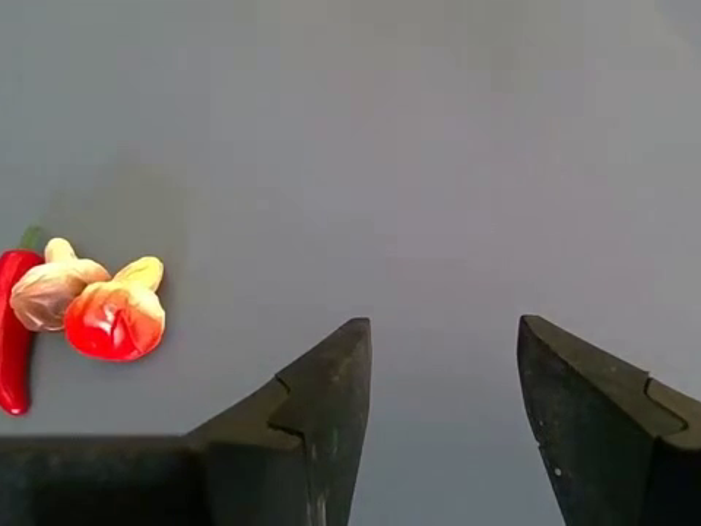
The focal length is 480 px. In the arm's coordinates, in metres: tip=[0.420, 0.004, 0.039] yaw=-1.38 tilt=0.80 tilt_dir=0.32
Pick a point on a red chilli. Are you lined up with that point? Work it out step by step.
Red chilli: pixel (2, 335)
Spot straight below the gripper: (449, 377)
Offset right in the image ≈ -0.141 m
Offset up in the image ≈ 0.012 m
Image right, in the arm's axes = (cos(yaw), sin(yaw)) = (cos(-1.38), sin(-1.38)) = (0.190, -0.982)
Image up, in the arm's axes = (-sin(yaw), cos(yaw)) = (0.982, 0.190)
Move = offset right × image right + offset up × image up = -0.141 × (0.190, -0.982) + 0.012 × (0.982, 0.190) = (-0.015, 0.141) m
Goal = tip + move = (0.420, 0.004) + (-0.015, 0.141) = (0.405, 0.145) m
Distance to move = √((-0.015)² + 0.141²) = 0.142 m
Lined up (within 0.02 m)? 0.142 ≥ 0.02, so no
